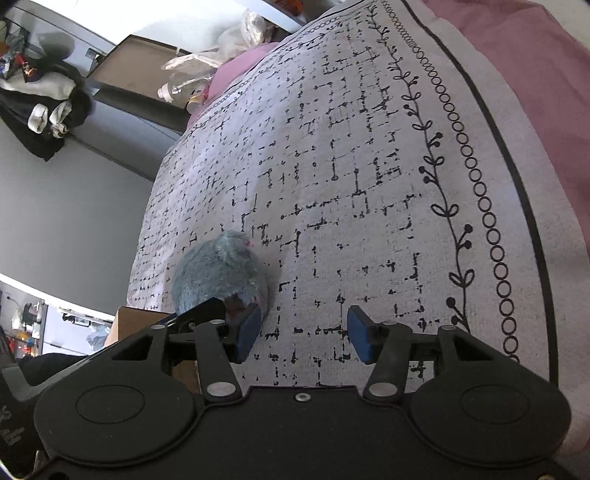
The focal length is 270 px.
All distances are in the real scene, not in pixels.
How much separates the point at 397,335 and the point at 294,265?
6.05 inches

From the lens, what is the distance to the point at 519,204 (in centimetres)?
13.3

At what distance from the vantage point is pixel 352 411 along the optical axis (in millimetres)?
50

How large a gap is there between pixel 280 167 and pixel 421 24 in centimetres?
26.4

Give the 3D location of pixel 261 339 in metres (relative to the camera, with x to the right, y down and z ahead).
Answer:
(-0.036, 0.084, 0.229)

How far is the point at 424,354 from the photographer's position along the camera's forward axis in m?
0.08

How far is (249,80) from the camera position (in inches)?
19.09

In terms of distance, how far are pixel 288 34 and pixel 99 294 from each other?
150.8cm

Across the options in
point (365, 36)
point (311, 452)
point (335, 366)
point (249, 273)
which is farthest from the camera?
point (365, 36)

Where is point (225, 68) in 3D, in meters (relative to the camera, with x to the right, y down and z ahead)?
(-0.214, -0.477, 0.619)

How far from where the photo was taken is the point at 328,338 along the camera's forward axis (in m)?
0.19

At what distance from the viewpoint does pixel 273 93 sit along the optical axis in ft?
1.27

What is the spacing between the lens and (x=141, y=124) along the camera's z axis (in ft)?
3.94

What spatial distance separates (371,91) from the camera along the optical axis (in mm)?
245

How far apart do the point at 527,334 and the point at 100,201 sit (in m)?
1.83

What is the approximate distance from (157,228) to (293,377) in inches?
19.61

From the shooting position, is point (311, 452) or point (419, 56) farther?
point (419, 56)

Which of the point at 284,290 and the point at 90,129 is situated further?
the point at 90,129

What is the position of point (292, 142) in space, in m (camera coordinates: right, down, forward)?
(-0.012, -0.112, 0.293)

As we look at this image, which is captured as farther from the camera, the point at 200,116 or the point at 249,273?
the point at 200,116

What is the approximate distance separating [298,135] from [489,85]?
8.13 inches

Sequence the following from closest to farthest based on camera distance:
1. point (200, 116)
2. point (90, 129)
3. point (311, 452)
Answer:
point (311, 452), point (200, 116), point (90, 129)

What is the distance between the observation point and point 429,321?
151 millimetres
